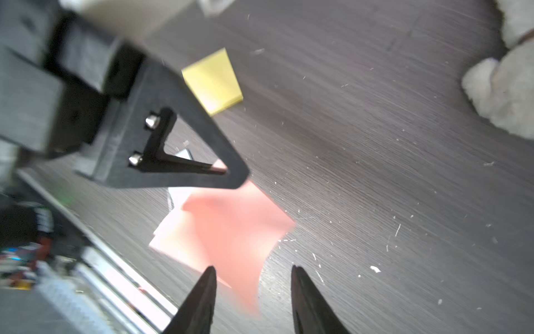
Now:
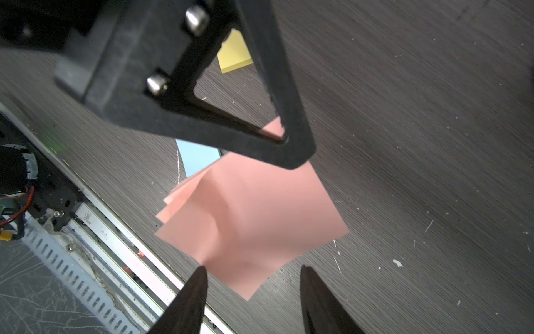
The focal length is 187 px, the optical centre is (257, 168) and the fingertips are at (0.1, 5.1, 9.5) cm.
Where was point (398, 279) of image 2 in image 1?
[379, 285]
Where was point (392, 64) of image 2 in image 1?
[340, 93]
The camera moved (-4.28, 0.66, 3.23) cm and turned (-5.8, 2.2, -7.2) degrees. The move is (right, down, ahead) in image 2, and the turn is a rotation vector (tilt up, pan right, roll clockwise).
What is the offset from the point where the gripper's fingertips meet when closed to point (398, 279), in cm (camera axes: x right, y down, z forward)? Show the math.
Same point in image 1: (379, 285)
Lens distortion: small
Without the rotation = (379, 285) rotated by (5.8, -2.2, 7.2) degrees = (349, 271)
Disparity in x = 349 − 398 = -49 px
Pixels from centre = 349 − 257 = 92 px
Depth = (focal length × move right − pixels from centre × move ahead) ÷ disparity = (187 × (-4.28) − 92 × 3.23) ÷ (-49) = (-800.36 − 297.16) ÷ (-49) = -1097.52 ÷ (-49) = 22.4 cm
Right of the camera ≈ 17.1 cm
Down from the camera ≈ 12.4 cm
From the fingertips = (right, down, depth) − fingertips = (17.1, 12.4, 22.4) − (0.1, 5.1, 9.5) = (17.0, 7.3, 12.9) cm
Between the fingers? no
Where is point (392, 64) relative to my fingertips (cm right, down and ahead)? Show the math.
Same point in image 1: (340, 93)
Lens distortion: small
Without the rotation = (340, 93) rotated by (5.8, -2.2, 7.2) degrees = (345, 83)
Disparity in x = 345 − 392 = -47 px
Pixels from centre = 345 − 257 = 88 px
Depth = (focal length × move right − pixels from centre × move ahead) ÷ disparity = (187 × (-4.28) − 88 × 3.23) ÷ (-47) = (-800.36 − 284.24) ÷ (-47) = -1084.6 ÷ (-47) = 23.1 cm
Right of the camera ≈ 16.8 cm
Down from the camera ≈ -12.0 cm
From the fingertips = (right, down, depth) − fingertips = (16.8, -12.0, 23.1) − (0.1, 5.1, 9.5) = (16.7, -17.1, 13.6) cm
Between the fingers? no
